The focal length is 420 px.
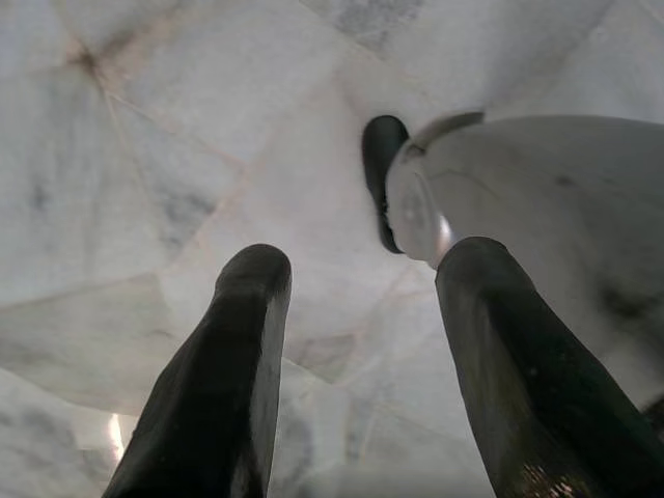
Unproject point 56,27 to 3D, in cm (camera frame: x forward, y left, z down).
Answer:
(51.9, 35.2, -28.7)

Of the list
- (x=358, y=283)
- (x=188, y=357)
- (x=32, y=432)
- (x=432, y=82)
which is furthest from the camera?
(x=32, y=432)

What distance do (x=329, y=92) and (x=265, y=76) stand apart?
8.7 cm

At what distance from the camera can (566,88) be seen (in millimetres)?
544

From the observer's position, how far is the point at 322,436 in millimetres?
718

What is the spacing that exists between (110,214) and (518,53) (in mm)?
597

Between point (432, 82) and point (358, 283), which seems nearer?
point (432, 82)

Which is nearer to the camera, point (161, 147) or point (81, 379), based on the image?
point (161, 147)

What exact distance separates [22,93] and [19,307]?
1.040ft

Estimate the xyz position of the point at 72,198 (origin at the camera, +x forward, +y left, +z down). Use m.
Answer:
(0.581, 0.370, -0.077)

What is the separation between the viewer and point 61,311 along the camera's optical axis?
63.5 cm

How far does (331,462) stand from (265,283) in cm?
74.2

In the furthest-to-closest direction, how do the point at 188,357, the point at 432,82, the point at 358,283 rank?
1. the point at 358,283
2. the point at 432,82
3. the point at 188,357

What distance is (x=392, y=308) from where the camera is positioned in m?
0.645

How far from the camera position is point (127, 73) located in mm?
535

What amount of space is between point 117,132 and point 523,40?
54.8cm

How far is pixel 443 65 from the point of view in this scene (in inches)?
20.97

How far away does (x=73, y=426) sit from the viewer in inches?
28.03

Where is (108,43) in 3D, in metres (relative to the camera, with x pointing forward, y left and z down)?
(0.525, 0.289, -0.270)

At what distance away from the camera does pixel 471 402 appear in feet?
0.277

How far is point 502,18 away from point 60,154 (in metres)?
0.613

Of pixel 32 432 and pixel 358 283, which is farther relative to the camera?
pixel 32 432

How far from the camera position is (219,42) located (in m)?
0.527
